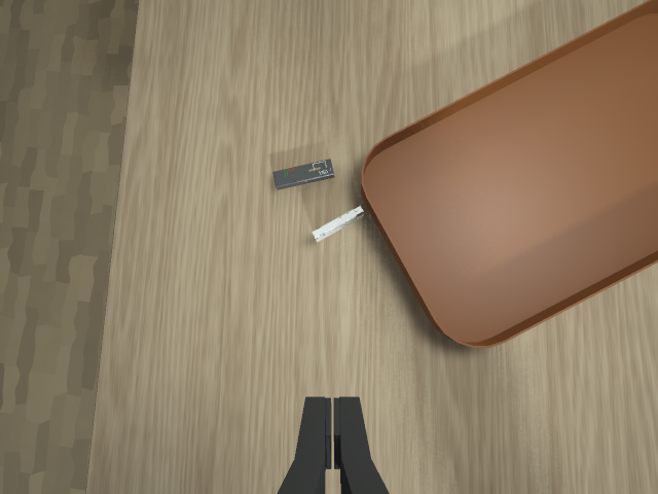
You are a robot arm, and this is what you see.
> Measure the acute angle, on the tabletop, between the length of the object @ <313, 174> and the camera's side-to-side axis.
About 12°.
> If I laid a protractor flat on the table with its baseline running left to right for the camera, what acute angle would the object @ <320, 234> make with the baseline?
About 29°.
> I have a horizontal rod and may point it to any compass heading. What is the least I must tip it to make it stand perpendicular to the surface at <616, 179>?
About 90°.
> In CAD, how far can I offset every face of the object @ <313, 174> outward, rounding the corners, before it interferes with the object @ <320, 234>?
About 4.1 cm.
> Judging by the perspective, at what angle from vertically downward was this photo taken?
About 9°.
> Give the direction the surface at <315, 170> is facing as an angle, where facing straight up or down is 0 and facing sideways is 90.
About 0°.
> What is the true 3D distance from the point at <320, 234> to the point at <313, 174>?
About 6.2 cm.
